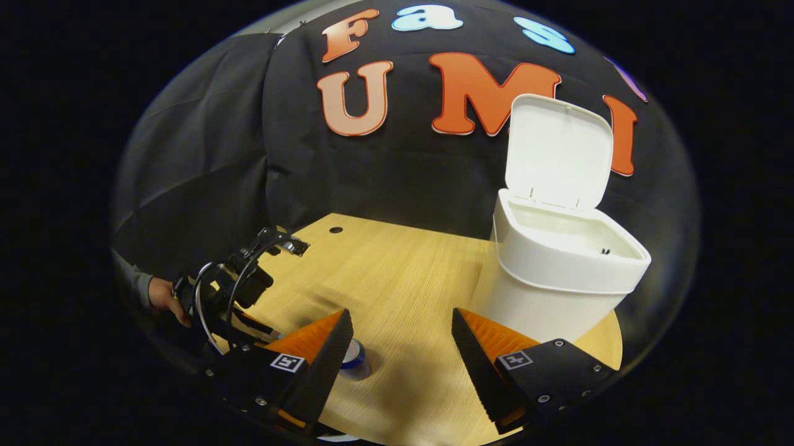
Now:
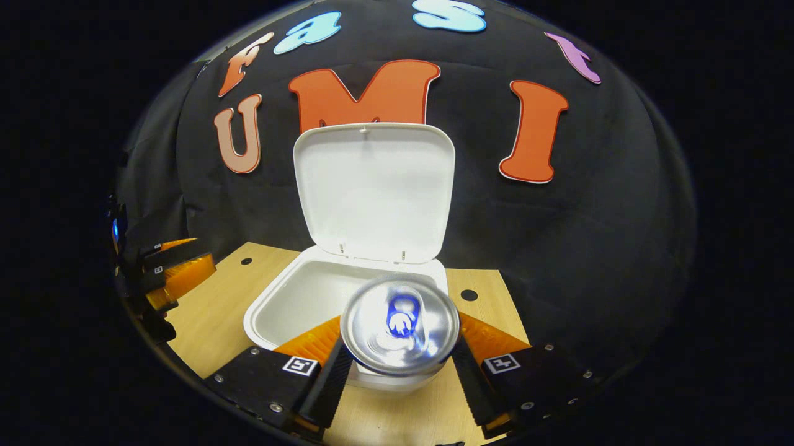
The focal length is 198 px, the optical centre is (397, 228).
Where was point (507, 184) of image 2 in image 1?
hidden
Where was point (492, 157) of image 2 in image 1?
hidden
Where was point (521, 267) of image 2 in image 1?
hidden
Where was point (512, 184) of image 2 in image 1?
hidden
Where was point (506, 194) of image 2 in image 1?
hidden
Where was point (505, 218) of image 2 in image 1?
hidden
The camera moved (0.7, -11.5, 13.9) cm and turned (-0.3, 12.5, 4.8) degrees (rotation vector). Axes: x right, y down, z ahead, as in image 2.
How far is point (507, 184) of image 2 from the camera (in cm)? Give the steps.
In image 1: hidden, so can't triangulate
Depth ≈ 40.2 cm
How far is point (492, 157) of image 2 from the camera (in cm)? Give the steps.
In image 1: hidden, so can't triangulate
Depth ≈ 37.0 cm
